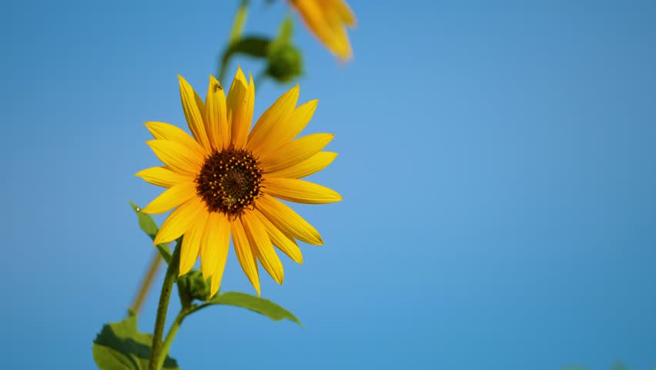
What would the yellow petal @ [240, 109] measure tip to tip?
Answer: 3.1 centimetres.
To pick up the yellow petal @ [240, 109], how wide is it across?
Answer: 1.0 centimetres.
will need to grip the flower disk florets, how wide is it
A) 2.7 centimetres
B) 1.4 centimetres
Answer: A) 2.7 centimetres
